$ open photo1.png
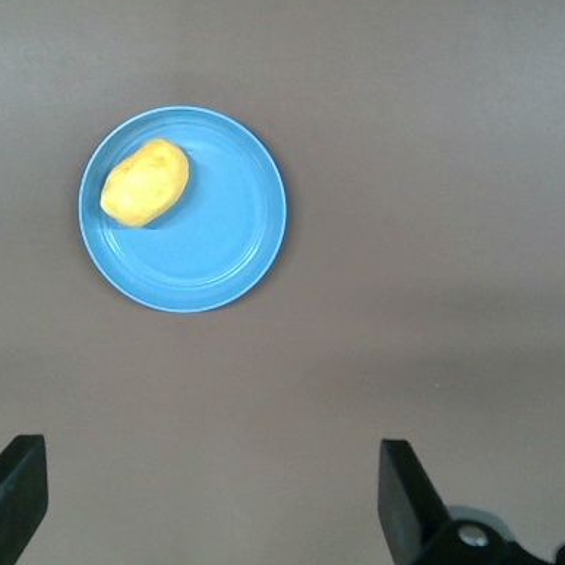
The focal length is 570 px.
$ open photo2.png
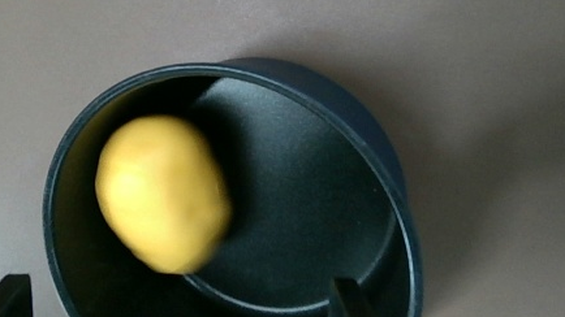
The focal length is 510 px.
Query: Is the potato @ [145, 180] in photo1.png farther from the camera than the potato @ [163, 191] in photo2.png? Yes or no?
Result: yes
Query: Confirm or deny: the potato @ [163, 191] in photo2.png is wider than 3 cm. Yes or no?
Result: yes
